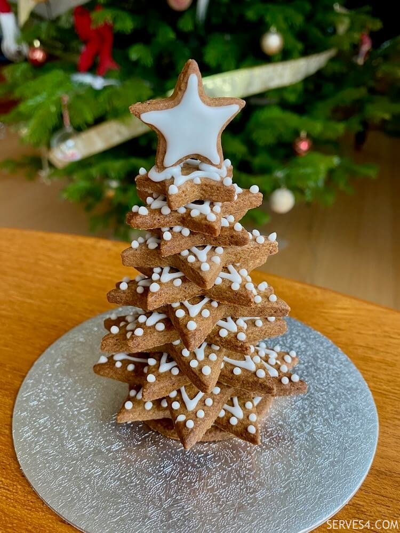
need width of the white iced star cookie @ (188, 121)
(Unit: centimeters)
around 6.0cm

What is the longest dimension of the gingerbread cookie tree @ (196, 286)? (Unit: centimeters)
around 21.5cm

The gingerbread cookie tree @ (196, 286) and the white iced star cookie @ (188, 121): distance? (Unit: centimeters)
around 9.3cm

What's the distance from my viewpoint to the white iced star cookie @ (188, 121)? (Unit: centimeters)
around 41.9cm

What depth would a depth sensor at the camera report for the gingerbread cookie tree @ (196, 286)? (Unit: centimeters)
around 44.1cm

